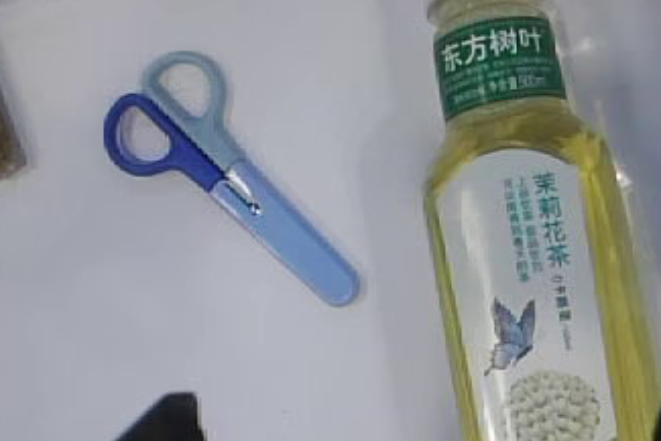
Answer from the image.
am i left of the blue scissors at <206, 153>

Nope.

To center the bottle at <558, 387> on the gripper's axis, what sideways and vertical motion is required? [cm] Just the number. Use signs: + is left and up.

(-4.0, -9.0)

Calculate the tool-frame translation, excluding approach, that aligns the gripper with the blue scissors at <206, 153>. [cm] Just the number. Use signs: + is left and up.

(7.8, -6.5)

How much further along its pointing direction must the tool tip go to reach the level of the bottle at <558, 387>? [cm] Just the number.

13.6

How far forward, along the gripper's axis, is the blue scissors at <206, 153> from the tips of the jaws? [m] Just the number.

0.257

